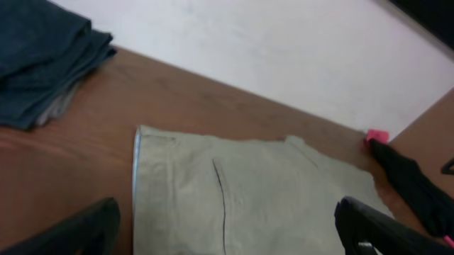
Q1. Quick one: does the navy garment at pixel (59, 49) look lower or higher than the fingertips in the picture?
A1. Higher

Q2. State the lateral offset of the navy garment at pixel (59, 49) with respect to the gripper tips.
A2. Left 0.262 m

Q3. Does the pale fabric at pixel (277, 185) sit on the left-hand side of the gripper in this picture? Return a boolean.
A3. False

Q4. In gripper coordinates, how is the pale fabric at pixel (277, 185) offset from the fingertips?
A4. Right 0.087 m, then down 0.202 m, then forward 0.255 m

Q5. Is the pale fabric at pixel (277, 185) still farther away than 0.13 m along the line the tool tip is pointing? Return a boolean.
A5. True

